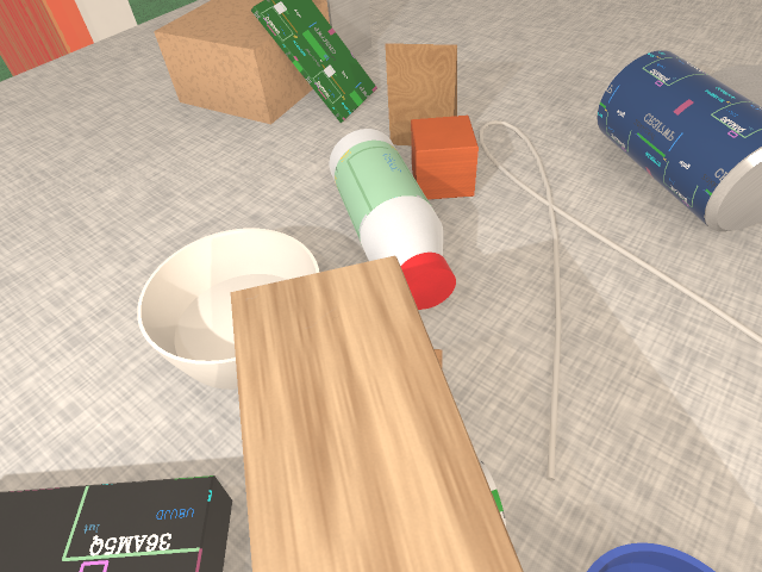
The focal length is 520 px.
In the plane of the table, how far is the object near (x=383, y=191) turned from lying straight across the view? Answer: 73 degrees
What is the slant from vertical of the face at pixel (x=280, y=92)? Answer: 0 degrees
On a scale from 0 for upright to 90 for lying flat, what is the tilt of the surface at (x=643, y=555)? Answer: 6 degrees
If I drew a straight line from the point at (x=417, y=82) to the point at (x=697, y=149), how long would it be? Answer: 18.4 cm
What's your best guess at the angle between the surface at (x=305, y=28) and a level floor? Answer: 49 degrees
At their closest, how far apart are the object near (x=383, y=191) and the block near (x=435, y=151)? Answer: 0.6 cm
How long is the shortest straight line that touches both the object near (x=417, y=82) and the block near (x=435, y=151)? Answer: 2.2 cm
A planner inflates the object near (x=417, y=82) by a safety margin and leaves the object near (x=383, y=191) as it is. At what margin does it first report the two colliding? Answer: 4.6 cm
